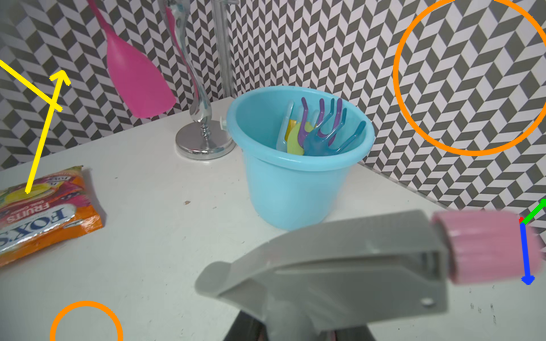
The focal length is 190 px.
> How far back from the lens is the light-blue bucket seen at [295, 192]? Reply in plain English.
In this image, the depth of the light-blue bucket seen at [295, 192] is roughly 260 millimetres.
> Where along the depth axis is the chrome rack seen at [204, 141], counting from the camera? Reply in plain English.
From the viewpoint of this photo, the chrome rack seen at [204, 141] is 468 millimetres away.
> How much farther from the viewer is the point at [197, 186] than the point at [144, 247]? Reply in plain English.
Along the optical axis, the point at [197, 186] is offset behind the point at [144, 247] by 100 millimetres.
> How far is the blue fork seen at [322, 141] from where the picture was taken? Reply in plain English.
The blue fork seen at [322, 141] sits 309 millimetres from the camera.
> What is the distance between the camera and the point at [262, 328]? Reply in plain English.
Looking through the camera, the point at [262, 328] is about 67 millimetres away.
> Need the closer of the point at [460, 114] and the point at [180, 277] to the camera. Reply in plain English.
Of the point at [180, 277] and the point at [460, 114], the one nearer the lens is the point at [180, 277].
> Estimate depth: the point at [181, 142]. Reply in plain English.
Along the camera's viewing axis, the point at [181, 142] is 462 millimetres out.
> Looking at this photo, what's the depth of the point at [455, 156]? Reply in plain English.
The point at [455, 156] lies at roughly 398 millimetres from the camera.
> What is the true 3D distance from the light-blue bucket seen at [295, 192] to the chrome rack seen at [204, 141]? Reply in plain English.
The chrome rack seen at [204, 141] lies at a distance from the light-blue bucket seen at [295, 192] of about 315 millimetres.
